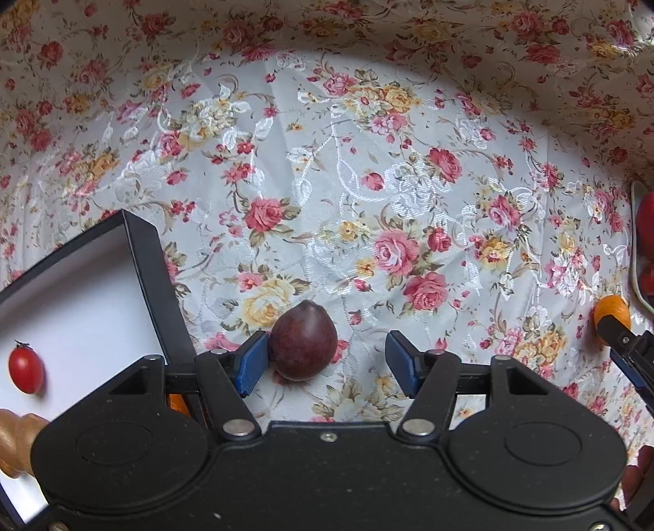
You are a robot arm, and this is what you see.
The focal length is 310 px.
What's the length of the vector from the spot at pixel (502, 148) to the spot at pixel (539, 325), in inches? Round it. 5in
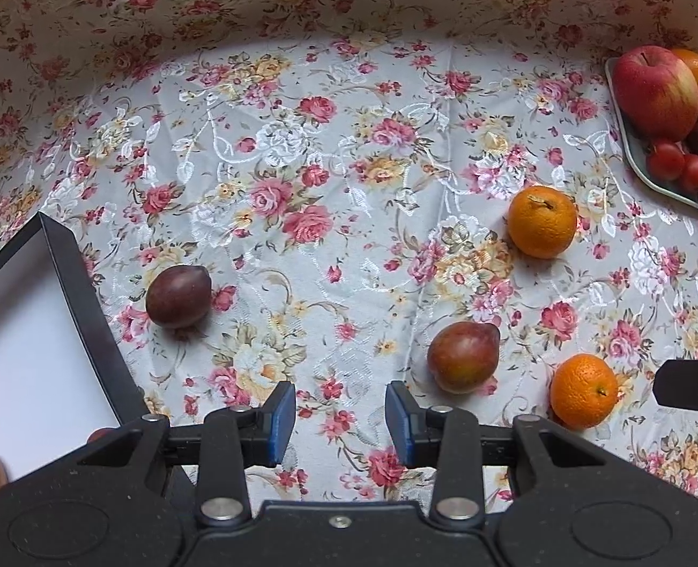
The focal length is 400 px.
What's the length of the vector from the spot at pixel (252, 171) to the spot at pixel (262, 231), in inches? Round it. 2in
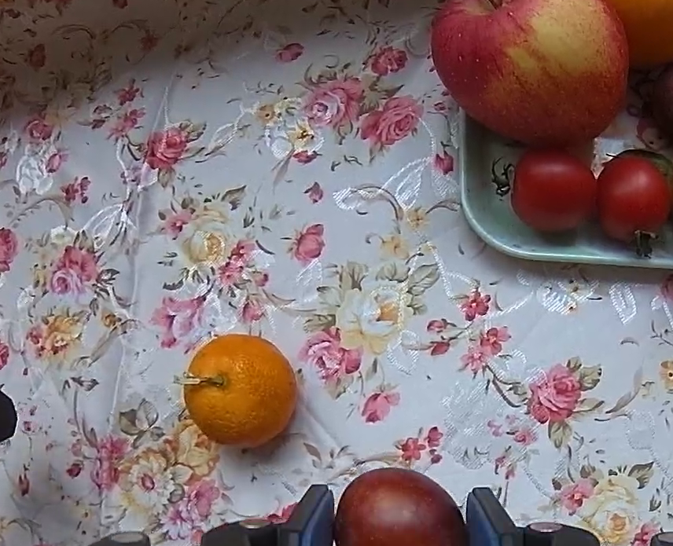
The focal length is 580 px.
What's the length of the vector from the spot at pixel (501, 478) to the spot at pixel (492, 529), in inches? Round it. 5in
